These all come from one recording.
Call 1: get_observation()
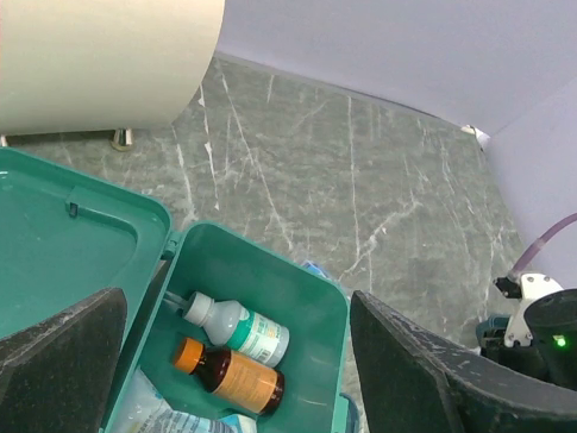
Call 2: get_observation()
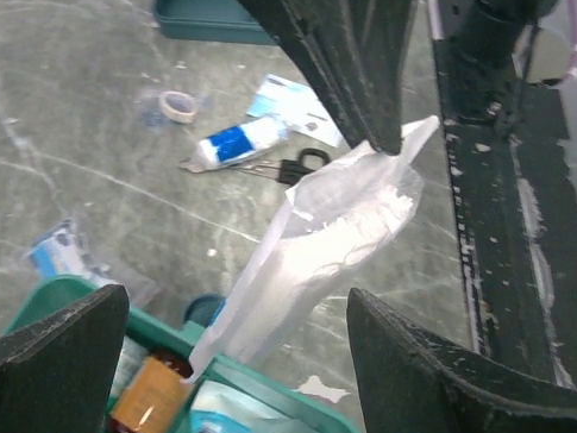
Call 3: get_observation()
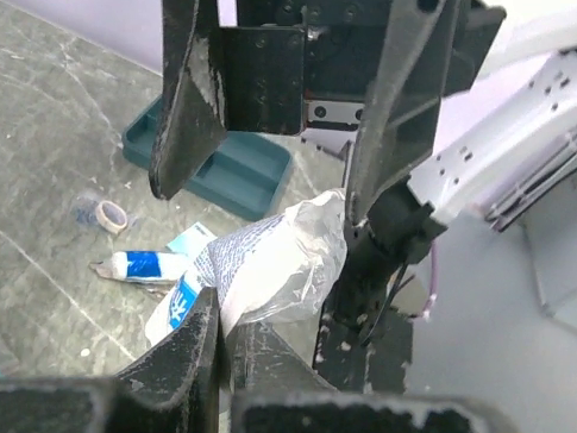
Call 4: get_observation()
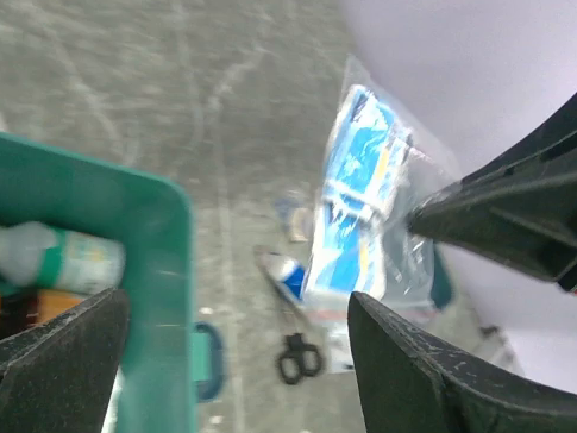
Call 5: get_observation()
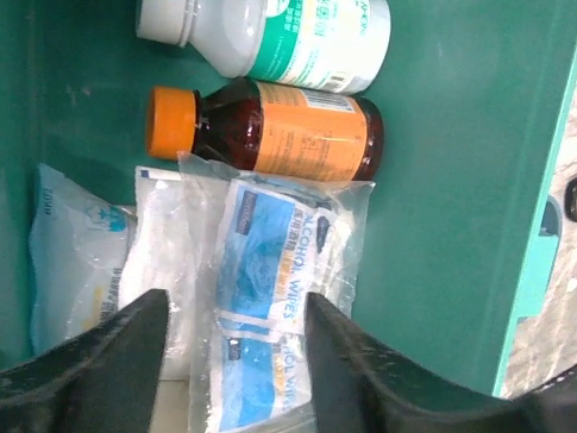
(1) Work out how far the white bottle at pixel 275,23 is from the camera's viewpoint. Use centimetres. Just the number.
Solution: 17.9
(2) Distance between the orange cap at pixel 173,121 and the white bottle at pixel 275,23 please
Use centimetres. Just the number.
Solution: 5.4
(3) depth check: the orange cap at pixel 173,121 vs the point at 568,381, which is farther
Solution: point at 568,381
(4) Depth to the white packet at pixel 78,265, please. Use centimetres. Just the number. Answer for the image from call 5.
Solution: 18.0
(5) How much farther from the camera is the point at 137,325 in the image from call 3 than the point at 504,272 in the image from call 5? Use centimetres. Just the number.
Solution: 30.1
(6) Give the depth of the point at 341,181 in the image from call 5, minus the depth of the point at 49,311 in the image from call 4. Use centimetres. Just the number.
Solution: -7.1
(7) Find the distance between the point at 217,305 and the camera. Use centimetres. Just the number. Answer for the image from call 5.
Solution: 17.5
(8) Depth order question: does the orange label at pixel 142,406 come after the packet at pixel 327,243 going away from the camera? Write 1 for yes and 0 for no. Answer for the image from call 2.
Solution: 1
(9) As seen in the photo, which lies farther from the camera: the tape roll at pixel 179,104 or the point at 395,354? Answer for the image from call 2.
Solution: tape roll at pixel 179,104
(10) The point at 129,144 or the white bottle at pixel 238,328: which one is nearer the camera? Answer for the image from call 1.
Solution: white bottle at pixel 238,328
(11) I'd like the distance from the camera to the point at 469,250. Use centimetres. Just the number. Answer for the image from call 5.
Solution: 16.5
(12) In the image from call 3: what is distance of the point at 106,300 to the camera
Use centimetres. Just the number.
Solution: 45.7
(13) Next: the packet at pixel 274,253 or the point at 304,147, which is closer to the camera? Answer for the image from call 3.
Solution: packet at pixel 274,253
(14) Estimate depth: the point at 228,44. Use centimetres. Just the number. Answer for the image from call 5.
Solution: 18.1
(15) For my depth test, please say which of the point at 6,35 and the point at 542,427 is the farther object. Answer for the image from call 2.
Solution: point at 6,35
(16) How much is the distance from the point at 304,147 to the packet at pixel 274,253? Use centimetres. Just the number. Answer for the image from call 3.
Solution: 66.9
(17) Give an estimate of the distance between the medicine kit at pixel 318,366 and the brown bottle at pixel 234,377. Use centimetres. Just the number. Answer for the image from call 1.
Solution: 7.4
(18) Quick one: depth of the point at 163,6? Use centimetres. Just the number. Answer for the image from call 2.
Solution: 54.5
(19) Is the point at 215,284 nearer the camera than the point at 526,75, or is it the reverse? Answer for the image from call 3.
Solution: point at 215,284
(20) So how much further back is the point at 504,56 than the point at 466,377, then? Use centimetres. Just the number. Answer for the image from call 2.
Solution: 42.3
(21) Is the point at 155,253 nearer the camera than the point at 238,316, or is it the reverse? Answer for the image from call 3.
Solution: point at 238,316
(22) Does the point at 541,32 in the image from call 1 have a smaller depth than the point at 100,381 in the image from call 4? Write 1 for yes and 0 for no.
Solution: 0
